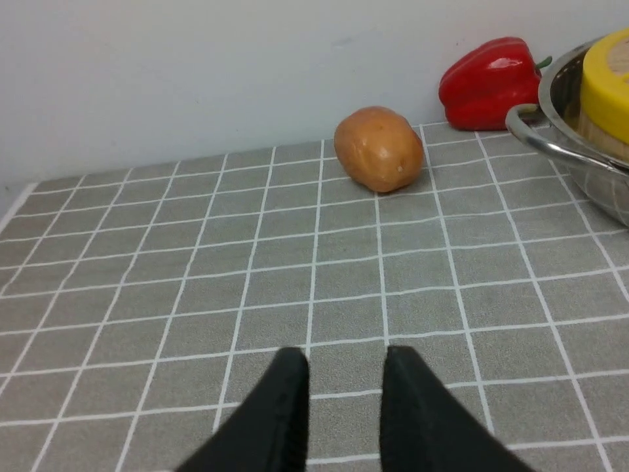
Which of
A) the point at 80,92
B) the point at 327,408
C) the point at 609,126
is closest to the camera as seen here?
the point at 327,408

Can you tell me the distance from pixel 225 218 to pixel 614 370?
30.5 centimetres

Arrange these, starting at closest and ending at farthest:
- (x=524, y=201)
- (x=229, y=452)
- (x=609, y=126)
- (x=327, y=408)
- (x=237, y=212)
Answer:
(x=229, y=452), (x=327, y=408), (x=609, y=126), (x=524, y=201), (x=237, y=212)

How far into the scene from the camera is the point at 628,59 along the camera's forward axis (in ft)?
1.251

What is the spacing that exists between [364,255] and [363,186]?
3.66 inches

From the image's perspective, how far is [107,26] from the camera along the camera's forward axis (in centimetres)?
52.8

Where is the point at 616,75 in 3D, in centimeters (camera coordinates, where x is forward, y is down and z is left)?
(37.1, -10.2, -19.0)

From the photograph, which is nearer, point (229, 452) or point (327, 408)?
point (229, 452)

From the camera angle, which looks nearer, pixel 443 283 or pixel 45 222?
pixel 443 283

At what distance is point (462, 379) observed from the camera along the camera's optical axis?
315 millimetres

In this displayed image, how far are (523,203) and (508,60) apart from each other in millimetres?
132

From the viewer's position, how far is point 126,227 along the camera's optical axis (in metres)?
0.501

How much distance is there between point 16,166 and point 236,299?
1.119 ft

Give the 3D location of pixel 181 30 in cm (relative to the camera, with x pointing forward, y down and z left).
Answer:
(52.9, -18.1, 11.7)

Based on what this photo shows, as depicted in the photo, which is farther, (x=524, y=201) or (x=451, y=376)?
(x=524, y=201)

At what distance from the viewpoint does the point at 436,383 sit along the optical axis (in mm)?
98

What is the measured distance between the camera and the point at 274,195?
50.4 centimetres

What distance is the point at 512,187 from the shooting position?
0.456m

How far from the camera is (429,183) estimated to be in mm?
480

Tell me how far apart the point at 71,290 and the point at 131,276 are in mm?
44

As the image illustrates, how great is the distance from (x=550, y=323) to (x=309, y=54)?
32.8 cm

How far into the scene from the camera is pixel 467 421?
0.085 m

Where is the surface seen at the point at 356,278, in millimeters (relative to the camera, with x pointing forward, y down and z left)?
(398, 29, -28)
